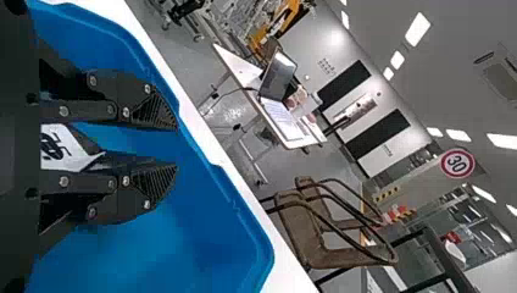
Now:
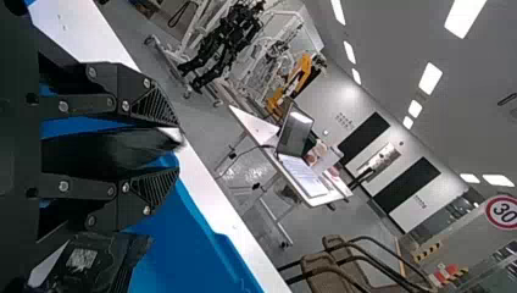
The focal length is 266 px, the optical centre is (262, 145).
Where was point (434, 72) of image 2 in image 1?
[423, 23]
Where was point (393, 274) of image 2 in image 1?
[353, 210]
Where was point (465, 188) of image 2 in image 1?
[428, 140]
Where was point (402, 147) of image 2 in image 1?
[380, 97]
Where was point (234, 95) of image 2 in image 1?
[216, 30]
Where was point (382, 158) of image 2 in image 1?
[358, 107]
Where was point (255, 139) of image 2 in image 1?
[238, 81]
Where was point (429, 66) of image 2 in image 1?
[419, 16]
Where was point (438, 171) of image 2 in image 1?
[408, 123]
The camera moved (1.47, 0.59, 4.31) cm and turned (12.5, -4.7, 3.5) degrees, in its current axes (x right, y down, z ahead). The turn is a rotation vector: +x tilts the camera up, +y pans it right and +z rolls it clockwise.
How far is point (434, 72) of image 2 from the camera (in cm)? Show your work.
Same point in image 1: (423, 23)
Lens distortion: small
With the camera's turn undone = (423, 23) rotated by (-12.5, 4.7, -3.5) degrees = (434, 74)
Shift in y = 74 - 72 = 2 px, too small to triangulate
Depth ~ 420.4 cm
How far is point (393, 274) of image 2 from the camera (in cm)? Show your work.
Same point in image 1: (353, 210)
Lens distortion: small
With the camera's turn undone = (353, 210) rotated by (-12.5, 4.7, -3.5) degrees = (393, 272)
Shift in y = 272 - 274 = -2 px, too small to triangulate
Depth ~ 135.3 cm
